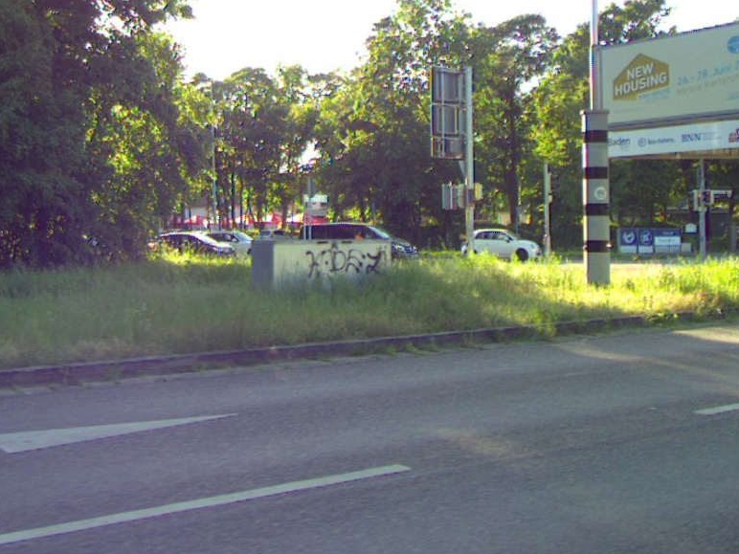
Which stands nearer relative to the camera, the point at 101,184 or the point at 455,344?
the point at 455,344

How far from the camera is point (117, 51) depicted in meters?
29.4

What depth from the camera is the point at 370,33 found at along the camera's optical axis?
213 feet

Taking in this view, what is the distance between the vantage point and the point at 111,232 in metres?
28.6

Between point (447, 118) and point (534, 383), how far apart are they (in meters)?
29.8

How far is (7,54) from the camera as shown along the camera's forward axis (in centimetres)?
2462

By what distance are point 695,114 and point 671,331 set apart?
713 centimetres

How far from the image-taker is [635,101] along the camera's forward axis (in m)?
18.8

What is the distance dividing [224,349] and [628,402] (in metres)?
3.58

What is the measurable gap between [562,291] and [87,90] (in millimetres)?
20939

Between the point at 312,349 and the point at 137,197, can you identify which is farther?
the point at 137,197

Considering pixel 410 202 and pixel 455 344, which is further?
pixel 410 202

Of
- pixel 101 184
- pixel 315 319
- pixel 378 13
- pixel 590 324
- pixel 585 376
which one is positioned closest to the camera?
pixel 585 376

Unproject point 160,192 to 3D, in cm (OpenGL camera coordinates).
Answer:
(-724, 278, -3203)

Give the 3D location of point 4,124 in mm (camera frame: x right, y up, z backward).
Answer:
(-9937, 3971, -24308)

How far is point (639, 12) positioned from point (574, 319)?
67912 mm

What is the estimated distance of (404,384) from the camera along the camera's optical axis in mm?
8344

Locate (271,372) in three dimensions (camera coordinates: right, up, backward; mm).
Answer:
(-917, -846, -8717)

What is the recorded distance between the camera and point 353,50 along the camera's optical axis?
6702 cm

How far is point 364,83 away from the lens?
65443 millimetres

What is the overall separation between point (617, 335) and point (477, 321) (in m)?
1.62

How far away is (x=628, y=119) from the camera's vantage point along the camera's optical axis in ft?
62.3

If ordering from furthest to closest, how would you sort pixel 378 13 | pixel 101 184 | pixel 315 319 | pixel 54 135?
pixel 378 13 > pixel 101 184 > pixel 54 135 > pixel 315 319
